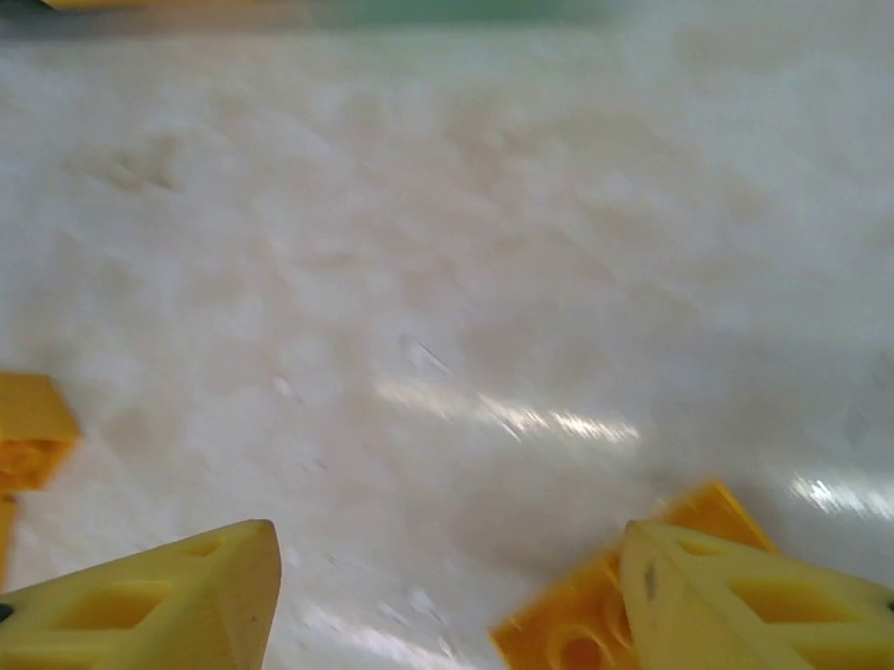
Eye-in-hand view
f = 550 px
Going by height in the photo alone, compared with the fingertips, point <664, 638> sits lower.
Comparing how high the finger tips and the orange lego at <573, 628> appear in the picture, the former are higher.
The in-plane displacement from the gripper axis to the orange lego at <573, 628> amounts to 2.7 cm to the right and 3.6 cm down.
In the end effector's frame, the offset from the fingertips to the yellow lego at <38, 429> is 16.0 cm to the left, 5.1 cm down and 10.9 cm forward.
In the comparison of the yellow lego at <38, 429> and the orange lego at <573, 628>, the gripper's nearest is the orange lego.
